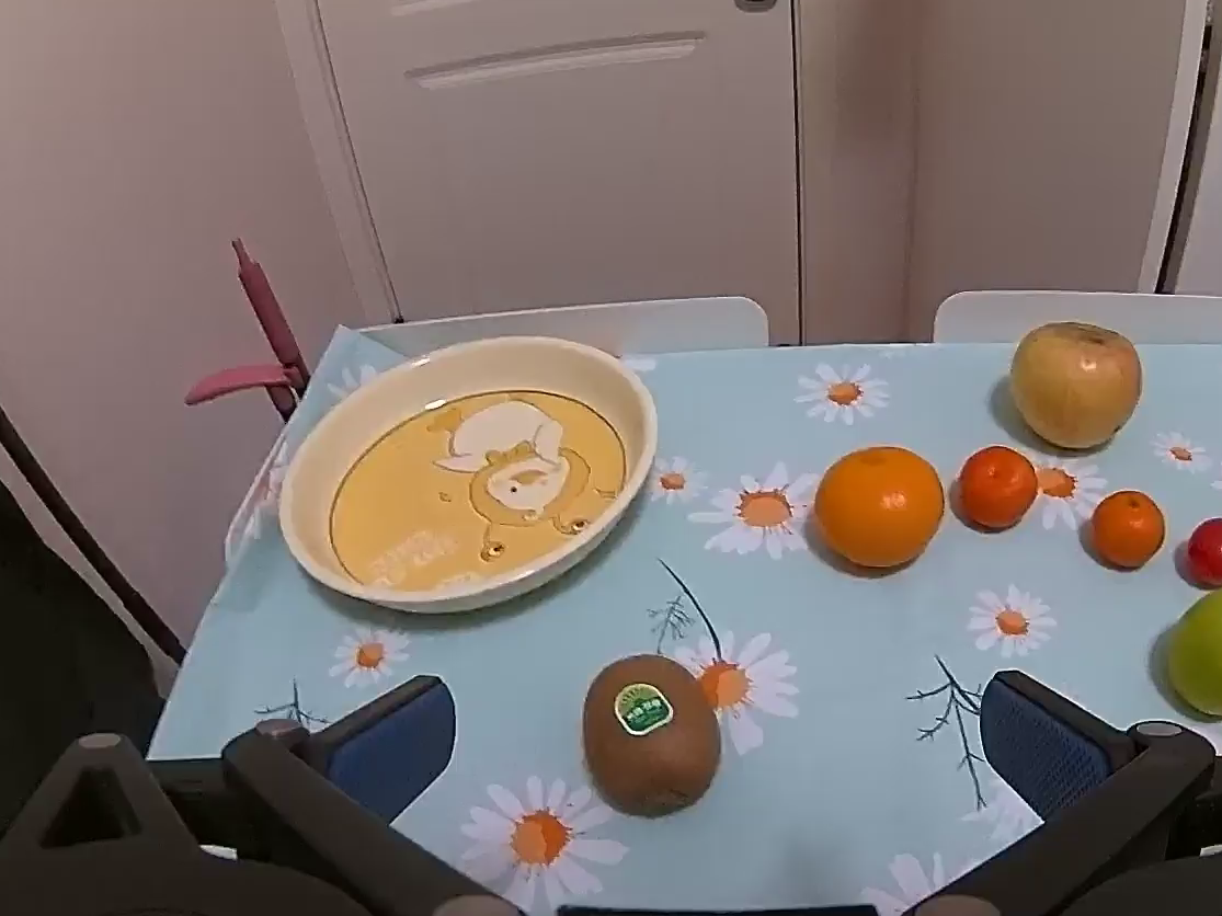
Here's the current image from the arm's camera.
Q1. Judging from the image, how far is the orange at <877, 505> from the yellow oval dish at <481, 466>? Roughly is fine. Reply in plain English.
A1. Straight line: 22cm.

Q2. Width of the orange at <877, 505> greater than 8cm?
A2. nope

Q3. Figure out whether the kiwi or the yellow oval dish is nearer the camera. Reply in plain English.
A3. The kiwi is nearer the lens.

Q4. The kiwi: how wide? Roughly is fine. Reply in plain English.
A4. roughly 5cm

